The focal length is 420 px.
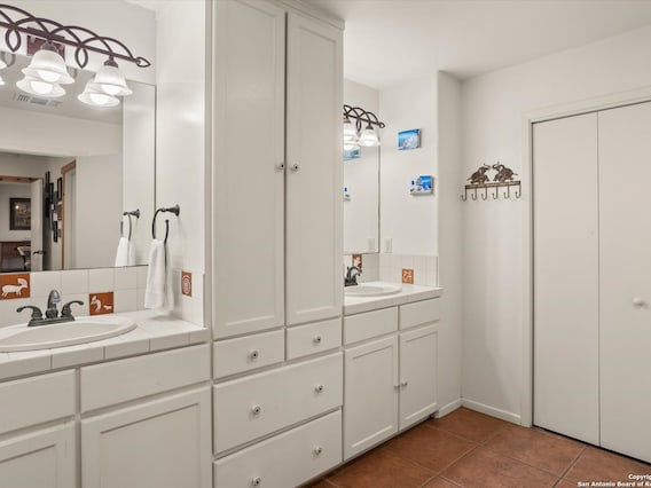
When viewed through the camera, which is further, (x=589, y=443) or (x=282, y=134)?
(x=589, y=443)

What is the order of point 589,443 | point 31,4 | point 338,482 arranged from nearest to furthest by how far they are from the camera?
1. point 31,4
2. point 338,482
3. point 589,443

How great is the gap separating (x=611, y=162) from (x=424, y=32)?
1.36 metres

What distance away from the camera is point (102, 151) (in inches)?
80.5

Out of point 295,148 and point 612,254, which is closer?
point 295,148

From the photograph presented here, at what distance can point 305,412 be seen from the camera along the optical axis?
2.09 m

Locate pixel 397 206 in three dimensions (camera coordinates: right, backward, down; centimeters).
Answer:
(54, -322, -28)

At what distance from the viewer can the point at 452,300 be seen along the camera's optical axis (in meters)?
3.13

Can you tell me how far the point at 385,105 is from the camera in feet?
10.8

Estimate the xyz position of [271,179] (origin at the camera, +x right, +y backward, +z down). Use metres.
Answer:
(-0.26, -1.96, -0.31)

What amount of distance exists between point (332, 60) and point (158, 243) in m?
1.32

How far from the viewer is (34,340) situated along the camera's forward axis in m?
1.63

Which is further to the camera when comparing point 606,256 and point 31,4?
point 606,256

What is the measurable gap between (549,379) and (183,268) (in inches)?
97.1

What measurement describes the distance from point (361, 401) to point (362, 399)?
14 millimetres

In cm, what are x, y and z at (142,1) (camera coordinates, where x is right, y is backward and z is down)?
(-91, -205, -120)

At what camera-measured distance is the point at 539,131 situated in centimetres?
286

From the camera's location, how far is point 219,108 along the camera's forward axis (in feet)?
5.78

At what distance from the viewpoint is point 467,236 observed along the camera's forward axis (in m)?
3.20

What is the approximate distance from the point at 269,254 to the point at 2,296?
114 cm

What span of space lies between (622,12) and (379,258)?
6.72 feet

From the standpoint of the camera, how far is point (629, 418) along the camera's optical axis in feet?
8.23

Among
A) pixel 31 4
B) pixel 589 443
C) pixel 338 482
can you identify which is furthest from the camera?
pixel 589 443
